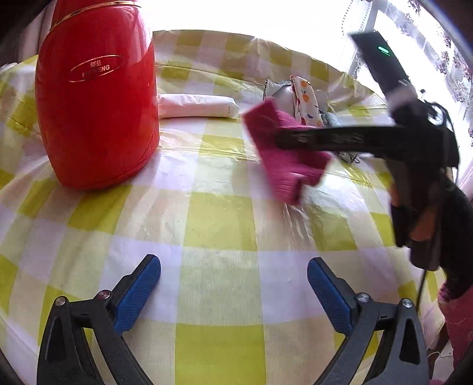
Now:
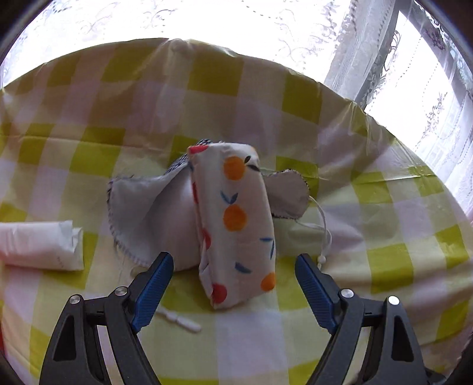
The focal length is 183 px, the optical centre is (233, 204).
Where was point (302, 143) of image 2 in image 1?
[321, 90]
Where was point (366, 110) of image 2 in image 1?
[357, 80]
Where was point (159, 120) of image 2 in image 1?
[260, 73]
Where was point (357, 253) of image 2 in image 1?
hidden
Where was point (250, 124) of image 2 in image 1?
hidden
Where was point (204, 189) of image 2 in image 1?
[296, 88]
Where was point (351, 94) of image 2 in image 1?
[345, 70]
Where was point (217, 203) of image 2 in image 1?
[300, 93]
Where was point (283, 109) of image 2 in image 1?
[311, 75]
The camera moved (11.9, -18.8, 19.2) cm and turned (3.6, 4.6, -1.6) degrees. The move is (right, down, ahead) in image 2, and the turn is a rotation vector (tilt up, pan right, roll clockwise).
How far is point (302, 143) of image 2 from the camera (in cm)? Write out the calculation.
In image 1: (321, 90)
Lens distortion: too large to triangulate
Depth by eye ~ 20.7 cm
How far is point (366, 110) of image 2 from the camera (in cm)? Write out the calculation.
In image 1: (357, 80)
Lens distortion: too large to triangulate
Depth by eye ~ 28.3 cm
